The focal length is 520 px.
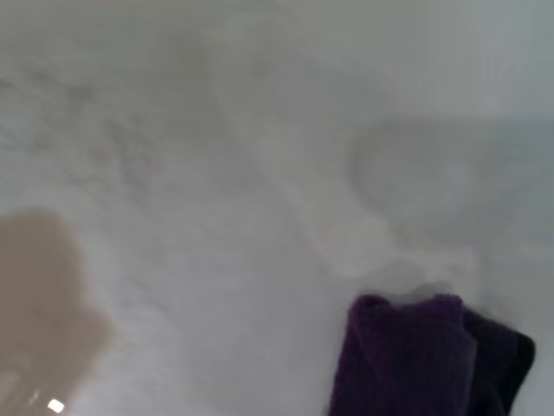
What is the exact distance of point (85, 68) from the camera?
0.243 metres

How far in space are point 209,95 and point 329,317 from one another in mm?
117

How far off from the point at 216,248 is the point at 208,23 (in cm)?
10.7

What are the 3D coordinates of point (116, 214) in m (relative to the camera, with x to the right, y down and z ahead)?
(-0.075, 0.002, 0.236)

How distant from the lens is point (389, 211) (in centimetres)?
25.1

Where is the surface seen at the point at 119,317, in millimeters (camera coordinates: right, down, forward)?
(-72, 48, 232)

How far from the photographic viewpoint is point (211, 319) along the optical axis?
0.234 metres

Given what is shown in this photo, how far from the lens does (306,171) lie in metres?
0.248

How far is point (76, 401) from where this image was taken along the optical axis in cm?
22.7

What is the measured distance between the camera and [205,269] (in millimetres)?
237

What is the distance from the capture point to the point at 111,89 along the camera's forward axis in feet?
0.794

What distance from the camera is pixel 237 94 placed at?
0.816ft

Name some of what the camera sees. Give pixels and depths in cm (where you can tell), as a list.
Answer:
- stain (39, 302): 23.1 cm
- rag (415, 360)

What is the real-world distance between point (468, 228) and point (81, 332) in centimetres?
18.4

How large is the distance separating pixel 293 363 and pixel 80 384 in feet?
0.303
